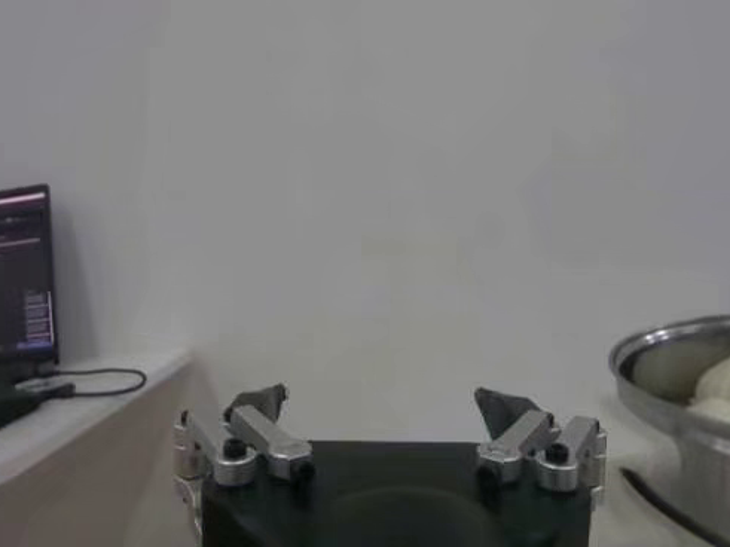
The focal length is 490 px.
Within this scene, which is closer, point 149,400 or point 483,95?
point 483,95

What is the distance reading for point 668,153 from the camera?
23.27 inches

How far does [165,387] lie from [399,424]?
0.339m

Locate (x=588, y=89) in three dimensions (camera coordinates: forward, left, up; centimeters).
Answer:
(59.6, -27.3, 22.4)

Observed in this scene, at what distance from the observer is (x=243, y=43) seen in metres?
0.643

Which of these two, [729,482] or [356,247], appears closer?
[729,482]

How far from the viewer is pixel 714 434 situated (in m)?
0.264

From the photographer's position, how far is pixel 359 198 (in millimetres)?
644

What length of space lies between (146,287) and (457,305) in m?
0.436

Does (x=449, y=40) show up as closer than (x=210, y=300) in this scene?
Yes

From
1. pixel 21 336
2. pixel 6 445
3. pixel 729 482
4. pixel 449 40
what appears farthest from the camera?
pixel 21 336

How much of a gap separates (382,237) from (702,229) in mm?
393

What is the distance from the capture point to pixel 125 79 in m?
0.669

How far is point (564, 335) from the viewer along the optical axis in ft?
2.062

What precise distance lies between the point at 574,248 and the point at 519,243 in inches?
2.68

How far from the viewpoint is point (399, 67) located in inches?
24.46

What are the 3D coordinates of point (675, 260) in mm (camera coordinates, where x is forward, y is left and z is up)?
(602, -384, 16)

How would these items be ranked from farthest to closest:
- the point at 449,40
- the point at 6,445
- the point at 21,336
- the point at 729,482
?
1. the point at 21,336
2. the point at 449,40
3. the point at 6,445
4. the point at 729,482

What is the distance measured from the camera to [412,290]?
64.7 centimetres

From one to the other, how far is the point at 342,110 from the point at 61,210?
43.0 centimetres

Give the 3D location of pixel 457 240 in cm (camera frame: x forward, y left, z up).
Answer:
(63.4, -11.9, 4.3)

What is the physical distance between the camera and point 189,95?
0.659 m

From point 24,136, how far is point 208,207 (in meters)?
0.296
